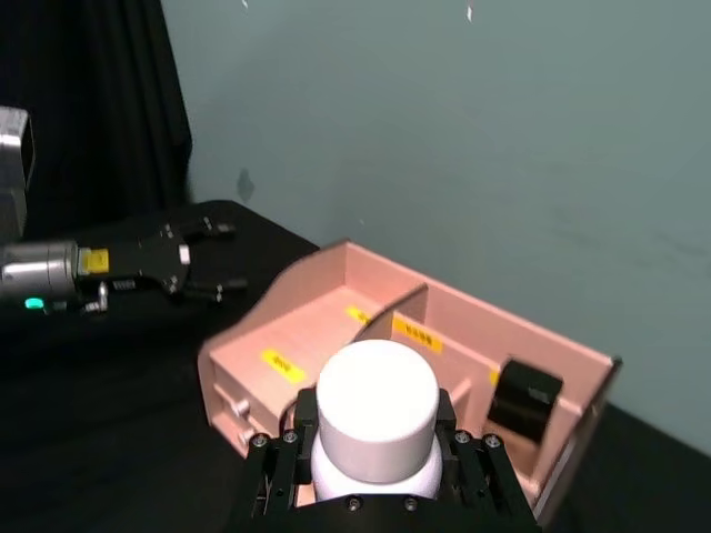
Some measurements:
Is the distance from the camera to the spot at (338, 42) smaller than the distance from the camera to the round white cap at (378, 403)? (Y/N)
N
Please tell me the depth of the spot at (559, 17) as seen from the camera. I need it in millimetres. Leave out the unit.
399
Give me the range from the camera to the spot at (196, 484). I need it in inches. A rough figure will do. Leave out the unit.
14
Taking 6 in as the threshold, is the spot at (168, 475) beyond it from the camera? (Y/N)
Y
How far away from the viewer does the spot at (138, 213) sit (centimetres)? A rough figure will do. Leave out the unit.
102
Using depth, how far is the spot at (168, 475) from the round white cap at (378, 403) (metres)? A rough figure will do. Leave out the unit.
0.33
